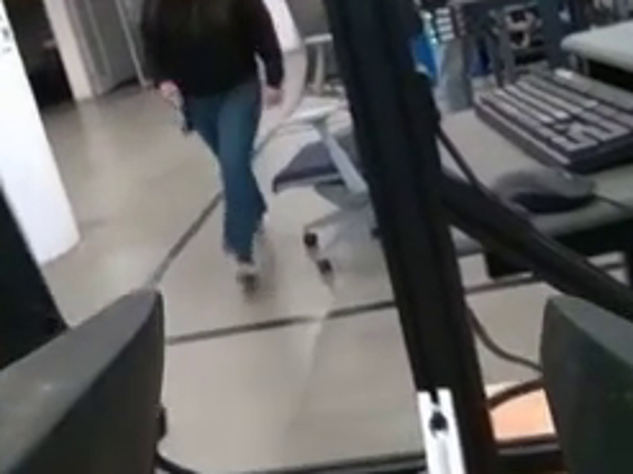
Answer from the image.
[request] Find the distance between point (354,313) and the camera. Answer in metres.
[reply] Depth: 2.959 m.
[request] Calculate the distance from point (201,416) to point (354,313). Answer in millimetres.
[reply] It comes to 698 mm.
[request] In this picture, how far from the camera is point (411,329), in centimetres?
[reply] Approximately 49.1 cm.
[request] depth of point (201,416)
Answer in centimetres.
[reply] That's 253.4 cm.
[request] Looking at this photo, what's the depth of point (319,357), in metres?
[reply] 2.713 m, roughly.
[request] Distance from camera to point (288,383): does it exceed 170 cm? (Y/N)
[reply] Y
